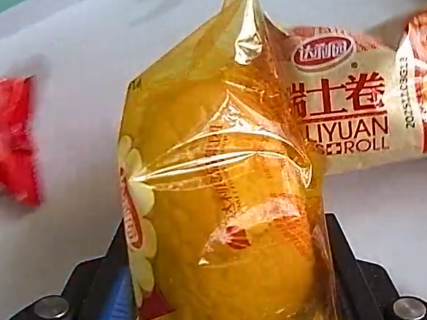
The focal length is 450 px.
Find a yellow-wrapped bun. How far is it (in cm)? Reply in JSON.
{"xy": [225, 197], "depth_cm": 9.7}
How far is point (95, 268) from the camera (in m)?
0.094
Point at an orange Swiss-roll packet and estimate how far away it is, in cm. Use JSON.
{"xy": [407, 101], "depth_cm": 11.5}
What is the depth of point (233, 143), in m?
0.102
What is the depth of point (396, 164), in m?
0.150
